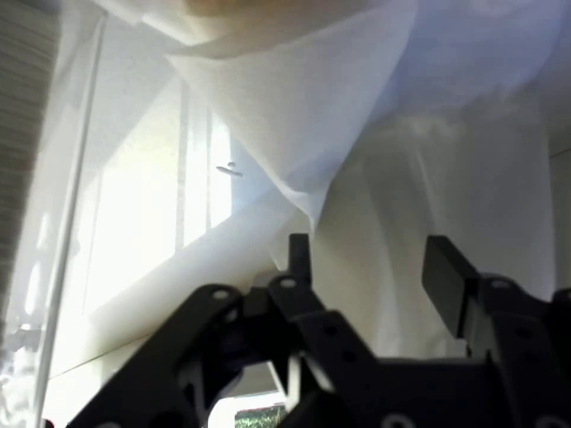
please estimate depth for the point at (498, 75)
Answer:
17.4 cm
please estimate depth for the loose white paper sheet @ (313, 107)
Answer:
14.4 cm
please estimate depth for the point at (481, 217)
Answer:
19.4 cm
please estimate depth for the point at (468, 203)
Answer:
19.2 cm
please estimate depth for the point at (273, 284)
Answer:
12.5 cm
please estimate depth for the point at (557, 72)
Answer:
18.4 cm
